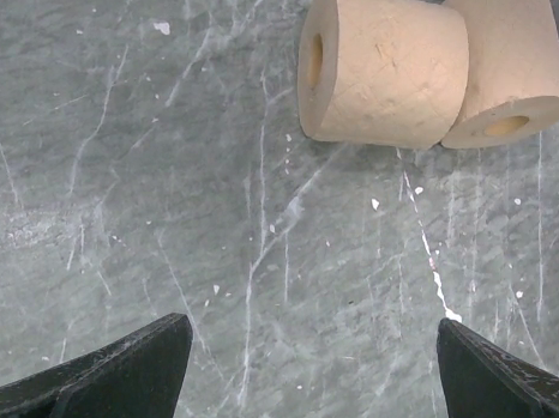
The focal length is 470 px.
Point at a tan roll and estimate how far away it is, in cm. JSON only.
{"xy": [384, 58], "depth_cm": 33.2}
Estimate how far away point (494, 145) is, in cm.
46.7
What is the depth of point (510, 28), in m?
0.37
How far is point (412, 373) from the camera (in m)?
0.41
